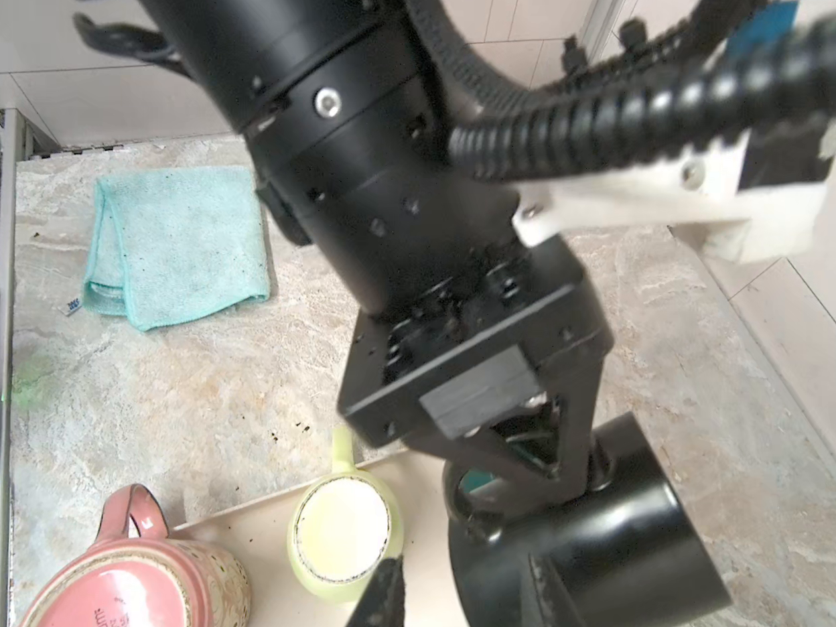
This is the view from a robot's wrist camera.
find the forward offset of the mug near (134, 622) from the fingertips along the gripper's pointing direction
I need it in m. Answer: 0.078m
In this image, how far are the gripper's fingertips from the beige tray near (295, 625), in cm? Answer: 30.9cm
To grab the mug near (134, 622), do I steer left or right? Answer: left
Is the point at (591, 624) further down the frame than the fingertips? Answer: yes
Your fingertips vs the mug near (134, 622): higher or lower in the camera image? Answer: higher
